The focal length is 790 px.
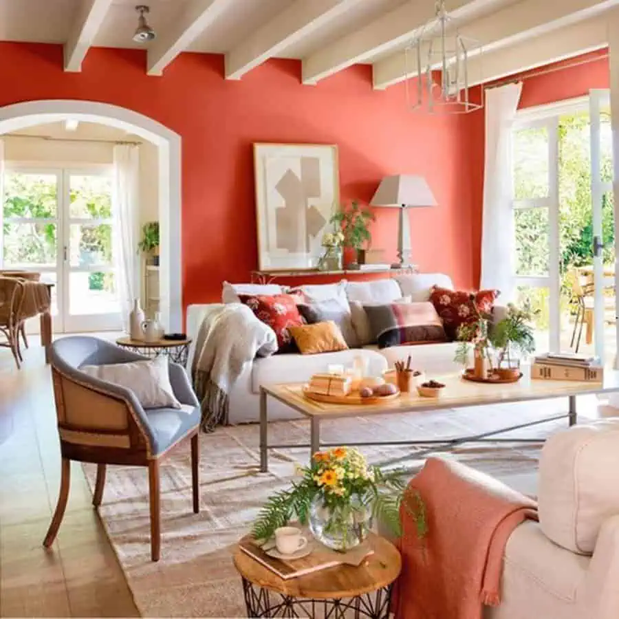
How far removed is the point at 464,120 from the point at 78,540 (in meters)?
5.90

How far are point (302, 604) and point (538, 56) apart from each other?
5.35 meters

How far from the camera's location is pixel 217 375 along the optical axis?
197 inches

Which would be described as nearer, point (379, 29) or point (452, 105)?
point (379, 29)

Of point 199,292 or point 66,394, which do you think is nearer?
point 66,394

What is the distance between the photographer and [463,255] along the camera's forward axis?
7.90 metres

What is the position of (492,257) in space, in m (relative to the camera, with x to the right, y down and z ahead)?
(1.70, -0.48, 7.39)

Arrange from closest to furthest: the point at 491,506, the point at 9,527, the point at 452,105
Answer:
the point at 491,506 → the point at 9,527 → the point at 452,105

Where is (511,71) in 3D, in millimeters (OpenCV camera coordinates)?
(1733, -2046, 6816)

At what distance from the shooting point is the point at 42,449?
4.64m

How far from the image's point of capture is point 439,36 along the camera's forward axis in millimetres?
5625

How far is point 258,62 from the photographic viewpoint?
6.28 m

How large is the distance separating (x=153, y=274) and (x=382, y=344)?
18.9ft

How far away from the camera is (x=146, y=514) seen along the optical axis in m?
3.44

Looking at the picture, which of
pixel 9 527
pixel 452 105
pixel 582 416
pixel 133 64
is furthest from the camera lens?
pixel 452 105

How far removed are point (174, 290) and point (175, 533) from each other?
3.85m

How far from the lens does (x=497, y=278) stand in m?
7.38

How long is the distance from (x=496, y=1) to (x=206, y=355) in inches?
118

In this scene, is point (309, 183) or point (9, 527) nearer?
point (9, 527)

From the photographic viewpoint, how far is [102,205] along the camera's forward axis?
1087cm

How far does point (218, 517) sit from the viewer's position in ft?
11.2

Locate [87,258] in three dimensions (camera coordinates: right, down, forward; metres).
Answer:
(-3.04, -0.69, 10.87)

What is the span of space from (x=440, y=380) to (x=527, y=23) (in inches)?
111
